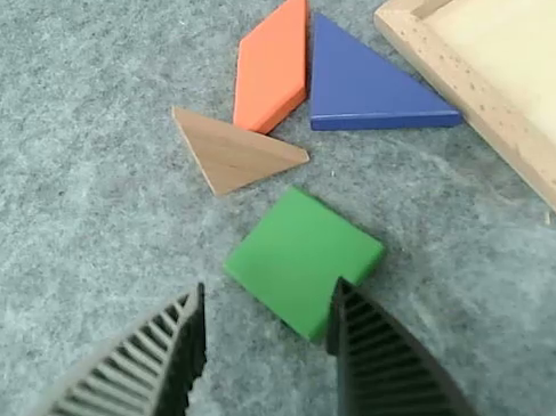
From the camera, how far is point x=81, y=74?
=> 0.185 m
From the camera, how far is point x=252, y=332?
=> 0.142 m
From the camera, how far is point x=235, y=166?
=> 0.154 m
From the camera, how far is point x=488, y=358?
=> 0.134 m
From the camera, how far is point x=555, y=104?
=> 0.145 m
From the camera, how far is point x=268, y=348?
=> 0.141 m
